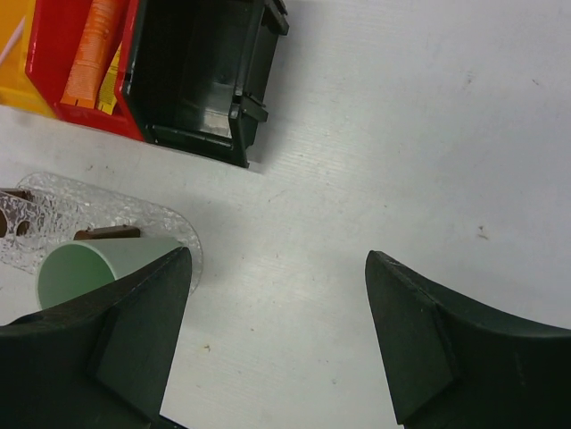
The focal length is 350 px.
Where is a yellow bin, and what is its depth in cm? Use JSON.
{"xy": [19, 93], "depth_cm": 40.7}
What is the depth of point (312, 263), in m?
0.37
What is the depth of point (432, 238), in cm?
33.3
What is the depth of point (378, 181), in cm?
34.4
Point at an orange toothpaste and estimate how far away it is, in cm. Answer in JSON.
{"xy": [87, 69], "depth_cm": 37.4}
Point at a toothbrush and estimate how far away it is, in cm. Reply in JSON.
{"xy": [14, 40], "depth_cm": 41.3}
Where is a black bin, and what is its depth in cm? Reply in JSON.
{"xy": [201, 57], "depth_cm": 38.3}
